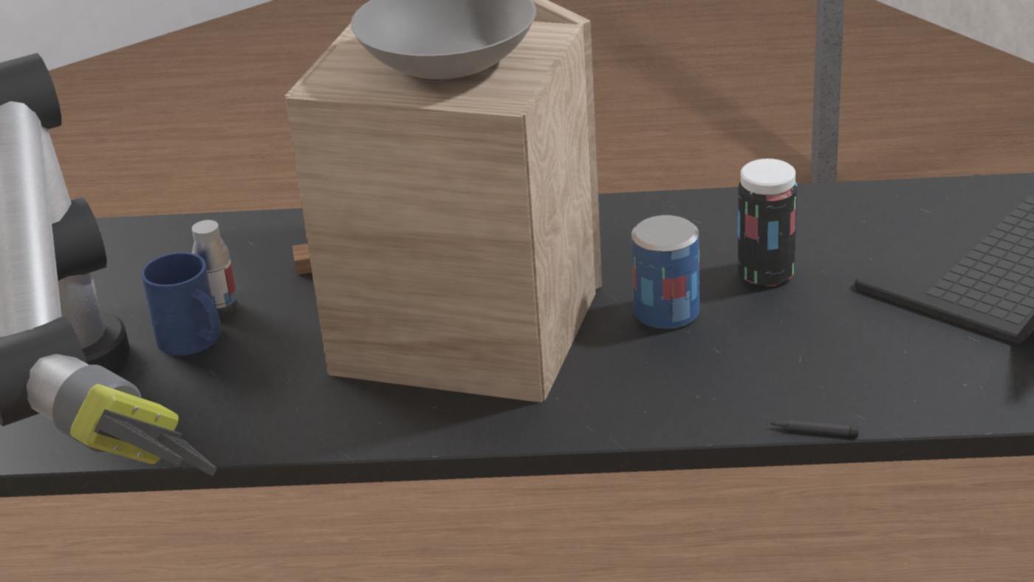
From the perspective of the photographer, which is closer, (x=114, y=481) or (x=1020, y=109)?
(x=114, y=481)

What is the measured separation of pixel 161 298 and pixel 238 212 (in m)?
0.330

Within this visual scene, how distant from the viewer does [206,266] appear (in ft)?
6.285

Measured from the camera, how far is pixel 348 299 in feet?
5.834

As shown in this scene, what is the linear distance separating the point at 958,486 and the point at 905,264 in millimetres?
1226

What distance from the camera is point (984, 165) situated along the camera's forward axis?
4027 mm

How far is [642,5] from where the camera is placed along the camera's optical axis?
4966mm

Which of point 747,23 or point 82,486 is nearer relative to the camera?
point 82,486

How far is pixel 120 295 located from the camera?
2.012 m

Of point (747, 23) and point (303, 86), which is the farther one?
point (747, 23)

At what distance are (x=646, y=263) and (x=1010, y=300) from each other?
0.409 m

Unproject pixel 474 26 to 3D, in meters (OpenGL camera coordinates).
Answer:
(-0.044, 0.276, -1.749)

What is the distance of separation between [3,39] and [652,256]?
133.26 inches

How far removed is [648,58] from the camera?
15.267ft

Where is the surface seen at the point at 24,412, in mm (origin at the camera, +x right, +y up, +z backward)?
(-468, -116, -1591)

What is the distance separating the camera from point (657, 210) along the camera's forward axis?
2099 mm

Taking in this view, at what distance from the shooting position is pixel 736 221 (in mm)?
2066

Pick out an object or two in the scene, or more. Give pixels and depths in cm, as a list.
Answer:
- bowl (442, 34): 175.2 cm
- mug (181, 303): 186.0 cm
